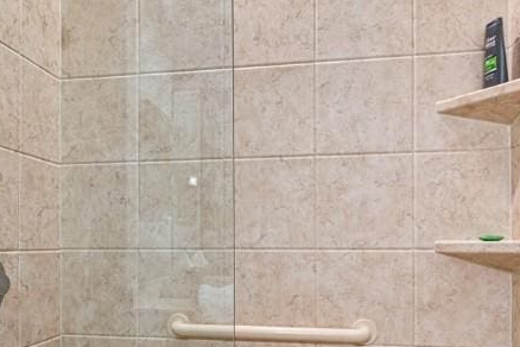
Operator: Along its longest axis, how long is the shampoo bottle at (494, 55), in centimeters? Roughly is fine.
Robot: approximately 20 cm
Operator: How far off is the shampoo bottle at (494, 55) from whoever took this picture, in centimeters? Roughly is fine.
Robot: approximately 185 cm
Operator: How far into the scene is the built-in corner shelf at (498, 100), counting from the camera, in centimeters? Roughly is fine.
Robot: approximately 176 cm
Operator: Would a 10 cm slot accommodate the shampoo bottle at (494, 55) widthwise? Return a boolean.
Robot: true
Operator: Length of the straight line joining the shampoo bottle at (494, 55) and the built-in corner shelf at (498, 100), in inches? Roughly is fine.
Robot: approximately 7 in
